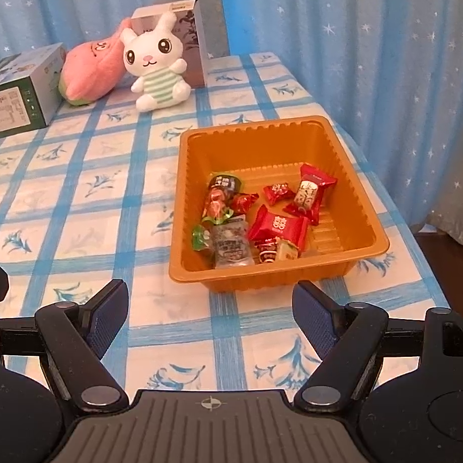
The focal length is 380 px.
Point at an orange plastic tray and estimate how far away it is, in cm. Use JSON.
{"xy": [260, 152], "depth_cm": 55.9}
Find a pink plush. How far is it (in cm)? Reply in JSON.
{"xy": [95, 66], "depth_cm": 78.0}
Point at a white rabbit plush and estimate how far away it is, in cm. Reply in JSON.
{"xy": [154, 54], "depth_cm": 69.2}
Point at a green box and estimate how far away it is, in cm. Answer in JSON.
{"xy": [16, 97], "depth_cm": 73.0}
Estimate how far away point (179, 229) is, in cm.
40.2
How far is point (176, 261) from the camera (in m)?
0.369
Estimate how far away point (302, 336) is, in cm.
35.1
